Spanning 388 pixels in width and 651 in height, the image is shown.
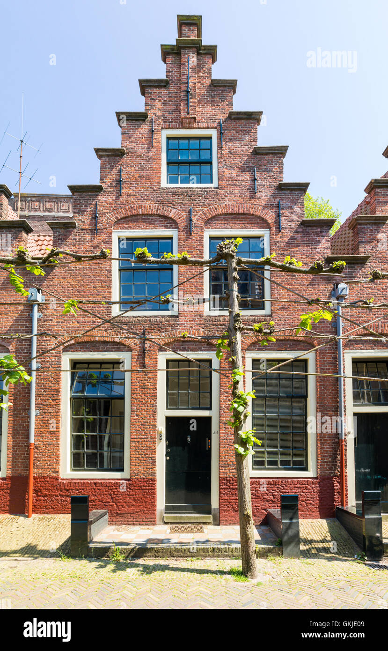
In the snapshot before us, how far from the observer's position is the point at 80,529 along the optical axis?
7.49 metres

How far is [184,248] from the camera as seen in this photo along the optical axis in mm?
9695

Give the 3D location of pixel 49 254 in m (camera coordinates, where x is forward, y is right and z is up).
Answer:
(7.17, -2.45, 1.21)

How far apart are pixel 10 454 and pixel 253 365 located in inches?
228

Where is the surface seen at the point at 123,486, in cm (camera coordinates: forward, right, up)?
(917, -153, -350)

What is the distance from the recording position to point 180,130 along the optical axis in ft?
32.8

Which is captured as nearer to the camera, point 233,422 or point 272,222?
point 233,422

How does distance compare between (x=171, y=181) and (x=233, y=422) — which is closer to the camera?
(x=233, y=422)

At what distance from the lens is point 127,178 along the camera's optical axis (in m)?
9.92

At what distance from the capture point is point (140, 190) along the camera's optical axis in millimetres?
9891

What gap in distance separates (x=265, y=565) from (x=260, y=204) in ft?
24.2

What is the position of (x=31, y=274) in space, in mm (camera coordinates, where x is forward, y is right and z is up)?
(9977, -3848, 1203)

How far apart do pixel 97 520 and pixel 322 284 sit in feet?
22.6

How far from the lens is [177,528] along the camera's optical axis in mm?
8766

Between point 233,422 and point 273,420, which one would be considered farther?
point 273,420

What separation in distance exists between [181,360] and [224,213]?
355 cm

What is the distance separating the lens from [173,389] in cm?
952

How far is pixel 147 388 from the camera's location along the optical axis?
9.38 meters

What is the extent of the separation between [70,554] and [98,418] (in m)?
2.86

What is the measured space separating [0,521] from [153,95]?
1020cm

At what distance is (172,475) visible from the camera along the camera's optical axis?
935 cm
